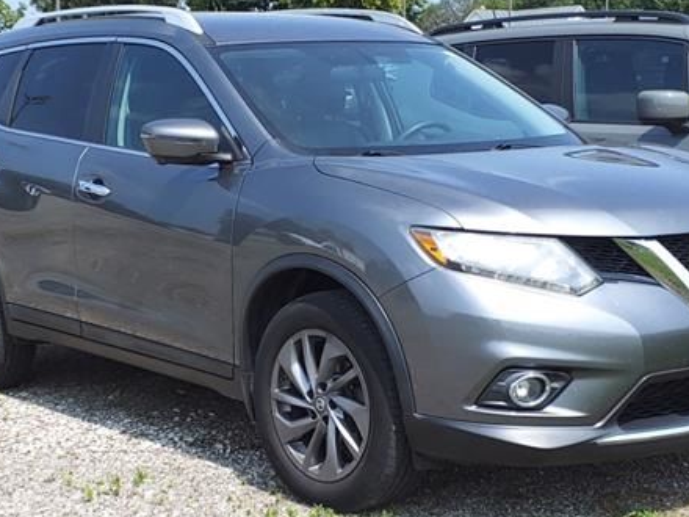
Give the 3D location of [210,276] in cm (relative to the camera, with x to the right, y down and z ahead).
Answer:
(-52, 7, 497)

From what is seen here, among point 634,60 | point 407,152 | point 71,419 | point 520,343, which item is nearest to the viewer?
point 520,343

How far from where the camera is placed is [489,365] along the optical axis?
13.2 ft

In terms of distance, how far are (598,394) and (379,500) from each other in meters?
0.85

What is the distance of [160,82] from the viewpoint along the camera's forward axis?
552cm

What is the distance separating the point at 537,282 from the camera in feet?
13.3

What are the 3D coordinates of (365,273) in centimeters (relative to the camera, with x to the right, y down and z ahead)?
(7, 5, 429)

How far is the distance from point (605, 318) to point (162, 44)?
97.3 inches

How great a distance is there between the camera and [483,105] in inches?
220

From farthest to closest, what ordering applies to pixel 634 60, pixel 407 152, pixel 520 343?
pixel 634 60 > pixel 407 152 > pixel 520 343

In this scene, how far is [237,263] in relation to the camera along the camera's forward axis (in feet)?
15.8

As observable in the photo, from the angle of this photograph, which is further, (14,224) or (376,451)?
(14,224)

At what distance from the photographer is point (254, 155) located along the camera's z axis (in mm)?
4888

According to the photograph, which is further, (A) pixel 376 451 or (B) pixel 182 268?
(B) pixel 182 268

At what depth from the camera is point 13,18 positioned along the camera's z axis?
7851cm

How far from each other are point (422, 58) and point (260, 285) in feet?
5.33

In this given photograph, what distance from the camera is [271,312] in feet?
15.9

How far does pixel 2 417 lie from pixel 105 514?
66.3 inches

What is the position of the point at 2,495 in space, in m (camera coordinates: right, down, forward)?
(-1.34, 0.93, 5.02)

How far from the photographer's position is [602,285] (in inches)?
161

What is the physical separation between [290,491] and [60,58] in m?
2.66

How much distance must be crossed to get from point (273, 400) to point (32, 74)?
8.56ft

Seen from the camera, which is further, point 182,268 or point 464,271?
point 182,268
